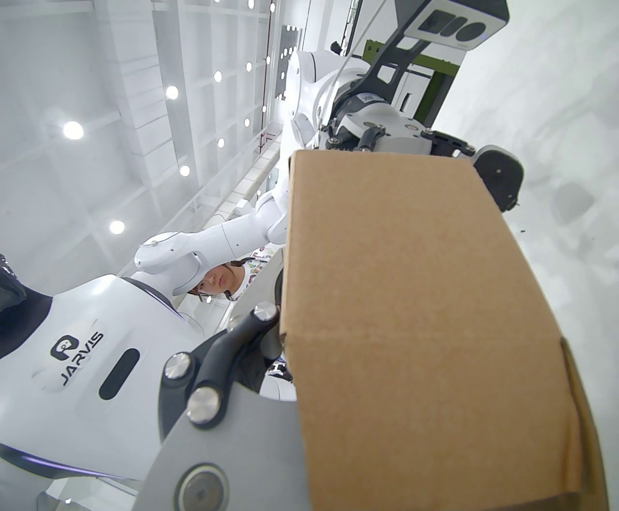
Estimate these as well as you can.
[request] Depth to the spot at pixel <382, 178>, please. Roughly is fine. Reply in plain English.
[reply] The distance between the camera and the spot at pixel <382, 178> comes out to 9 centimeters.
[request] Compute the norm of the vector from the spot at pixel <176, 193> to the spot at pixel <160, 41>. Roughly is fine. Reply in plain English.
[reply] The Euclidean distance from the spot at pixel <176, 193> to the spot at pixel <160, 41> measures 284 centimeters.
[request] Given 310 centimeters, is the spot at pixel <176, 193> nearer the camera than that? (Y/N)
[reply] N
